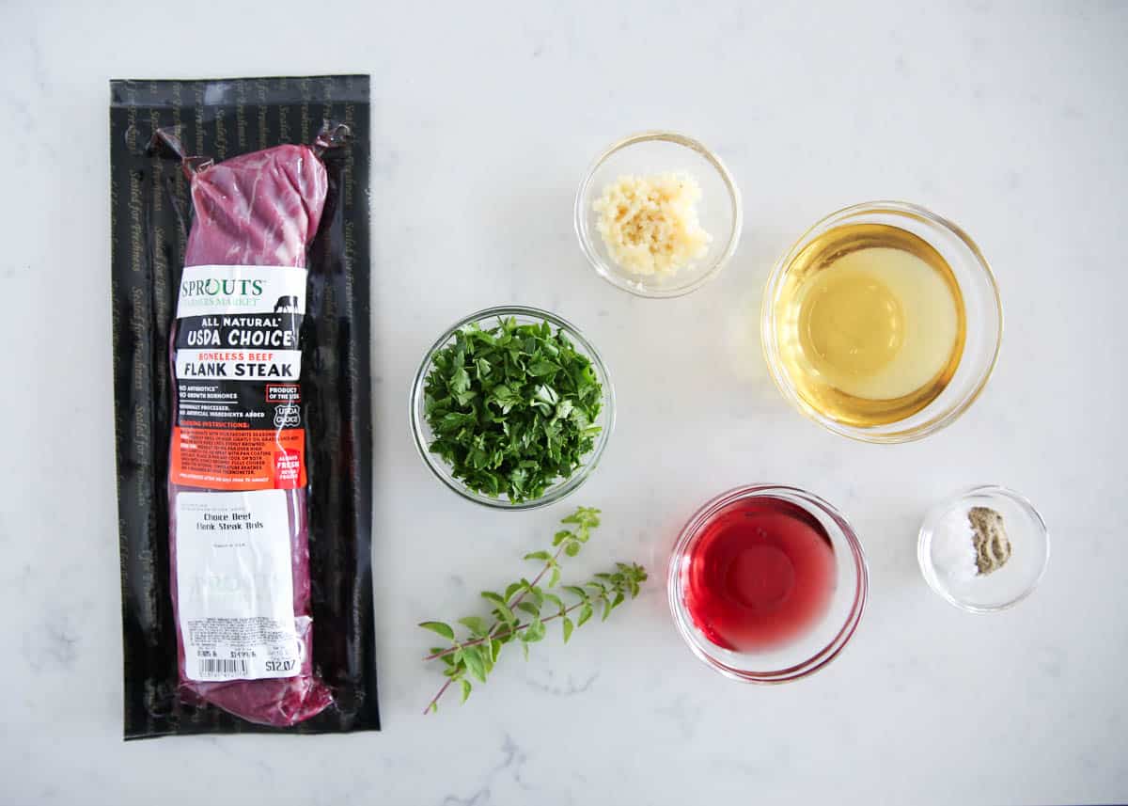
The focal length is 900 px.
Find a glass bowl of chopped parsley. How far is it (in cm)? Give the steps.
Position in the image: (512, 407)
Edge pixels: (487, 505), (535, 308)
Size in pixels = √((535 − 487)² + (505 − 308)²) = 203 px
Real size ≈ 8.4 cm
Distance = focal length × real size ÷ size in pixels = 900 × 8.4 ÷ 203 = 37.2 cm
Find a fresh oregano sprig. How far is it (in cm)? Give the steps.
Position in the image: (532, 608)
Edge pixels: (424, 710), (634, 563)
Size in pixels = √((634 − 424)² + (710 − 563)²) = 256 px
Real size ≈ 11.7 cm
Distance = focal length × real size ÷ size in pixels = 900 × 11.7 ÷ 256 = 41.1 cm
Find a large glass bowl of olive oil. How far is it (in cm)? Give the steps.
Position in the image: (881, 322)
Edge pixels: (789, 399), (974, 245)
Size in pixels = √((974 − 789)² + (399 − 245)²) = 241 px
Real size ≈ 10.8 cm
Distance = focal length × real size ÷ size in pixels = 900 × 10.8 ÷ 241 = 40.3 cm
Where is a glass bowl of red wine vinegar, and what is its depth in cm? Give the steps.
Position in the image: (767, 584)
Edge pixels: (686, 642), (848, 525)
Size in pixels = √((848 − 686)² + (642 − 525)²) = 200 px
Real size ≈ 8.8 cm
Distance = focal length × real size ÷ size in pixels = 900 × 8.8 ÷ 200 = 39.6 cm
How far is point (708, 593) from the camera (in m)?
0.399
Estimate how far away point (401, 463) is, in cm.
42.2
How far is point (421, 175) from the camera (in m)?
0.423
